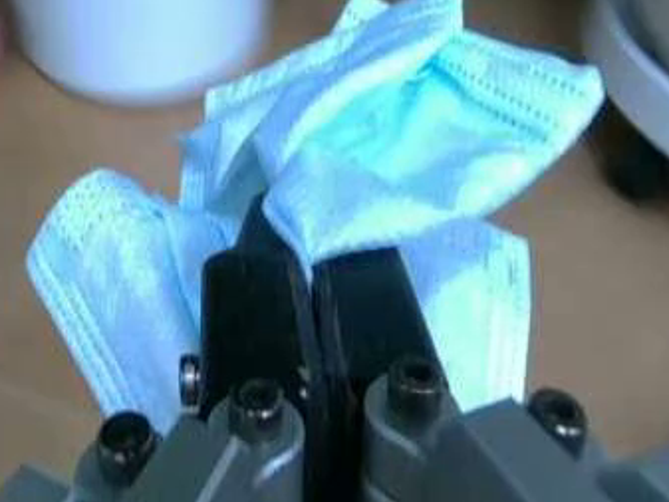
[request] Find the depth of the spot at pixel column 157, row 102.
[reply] 30.6 inches.
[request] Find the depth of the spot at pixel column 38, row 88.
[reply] 31.0 inches.
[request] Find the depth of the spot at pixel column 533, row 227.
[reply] 28.7 inches.
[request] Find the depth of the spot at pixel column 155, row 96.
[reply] 30.3 inches.
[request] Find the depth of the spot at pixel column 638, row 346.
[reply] 25.6 inches.
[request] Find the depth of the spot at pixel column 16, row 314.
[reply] 22.9 inches.
